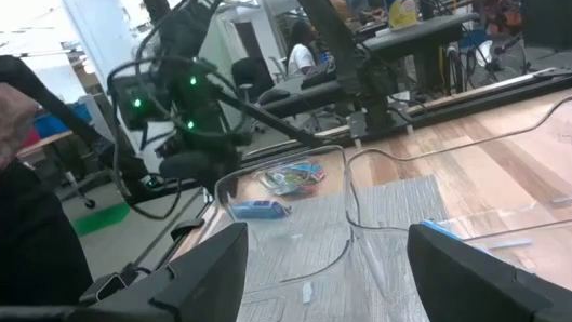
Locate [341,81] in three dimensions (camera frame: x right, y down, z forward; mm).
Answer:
(110, -158, 708)

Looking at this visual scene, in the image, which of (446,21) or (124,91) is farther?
(446,21)

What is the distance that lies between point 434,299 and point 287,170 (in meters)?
0.649

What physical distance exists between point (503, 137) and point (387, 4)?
1021 millimetres

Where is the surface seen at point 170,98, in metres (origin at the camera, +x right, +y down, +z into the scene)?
(-0.164, -0.088, 0.508)

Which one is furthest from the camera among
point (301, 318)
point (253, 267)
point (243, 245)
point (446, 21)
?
point (446, 21)

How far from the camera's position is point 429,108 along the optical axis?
78.4 centimetres

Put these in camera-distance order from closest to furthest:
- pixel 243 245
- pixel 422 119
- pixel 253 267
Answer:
pixel 243 245, pixel 253 267, pixel 422 119

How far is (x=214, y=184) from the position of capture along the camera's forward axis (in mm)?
554

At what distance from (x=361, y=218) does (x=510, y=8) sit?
4244mm

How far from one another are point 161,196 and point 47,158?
12.880 ft

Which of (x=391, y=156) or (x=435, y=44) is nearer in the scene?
(x=391, y=156)

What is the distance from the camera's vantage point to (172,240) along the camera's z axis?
62.2cm

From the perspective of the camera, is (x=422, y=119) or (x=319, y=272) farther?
(x=422, y=119)

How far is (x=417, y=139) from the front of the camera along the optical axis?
0.667m

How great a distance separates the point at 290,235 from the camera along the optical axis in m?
0.501

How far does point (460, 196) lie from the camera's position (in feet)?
1.460

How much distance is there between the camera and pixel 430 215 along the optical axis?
1.407 ft

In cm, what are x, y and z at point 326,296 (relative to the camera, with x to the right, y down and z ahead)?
(4.2, 14.1, 35.9)

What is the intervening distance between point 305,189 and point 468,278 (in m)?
0.557

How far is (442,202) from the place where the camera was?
445 millimetres

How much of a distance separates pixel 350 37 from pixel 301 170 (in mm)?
269

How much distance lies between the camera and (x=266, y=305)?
14.86 inches
